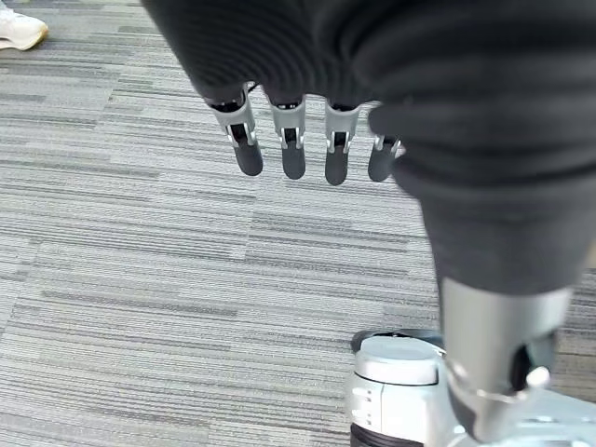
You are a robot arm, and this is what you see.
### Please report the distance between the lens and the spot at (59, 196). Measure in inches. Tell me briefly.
25 inches.

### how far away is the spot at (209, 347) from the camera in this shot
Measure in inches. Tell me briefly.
Somewhere near 21 inches.

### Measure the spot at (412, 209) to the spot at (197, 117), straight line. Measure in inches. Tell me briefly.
roughly 21 inches

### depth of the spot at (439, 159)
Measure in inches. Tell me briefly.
About 2 inches.

